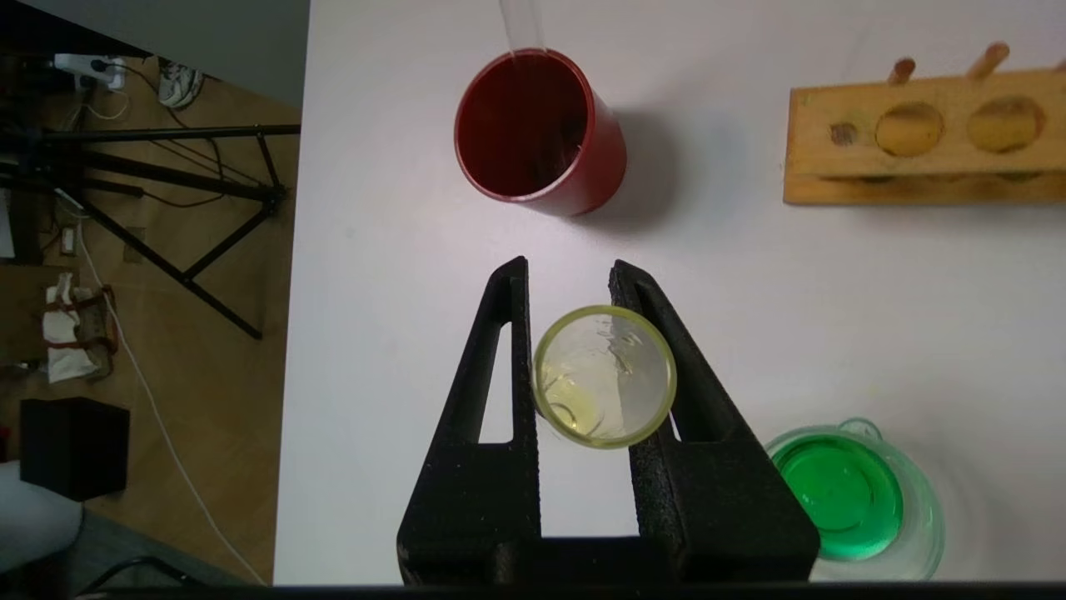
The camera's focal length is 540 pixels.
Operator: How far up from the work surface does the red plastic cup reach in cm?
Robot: Its top is 9.4 cm up.
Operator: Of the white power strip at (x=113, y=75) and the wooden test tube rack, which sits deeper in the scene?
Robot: That would be the white power strip.
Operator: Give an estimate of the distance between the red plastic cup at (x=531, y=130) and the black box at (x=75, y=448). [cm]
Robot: Approximately 224.9 cm.
